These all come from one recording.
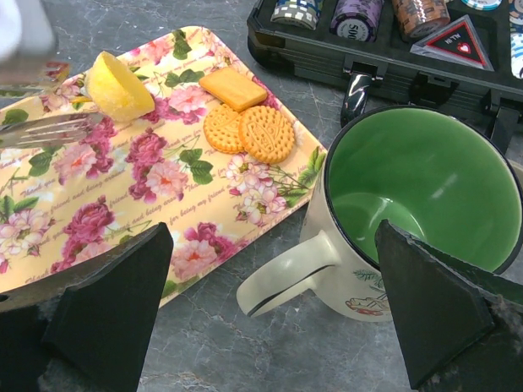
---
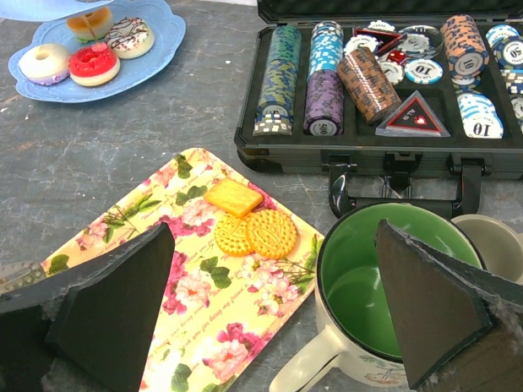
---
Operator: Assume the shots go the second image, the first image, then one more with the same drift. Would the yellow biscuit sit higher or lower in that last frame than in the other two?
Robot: higher
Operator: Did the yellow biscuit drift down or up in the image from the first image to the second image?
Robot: down
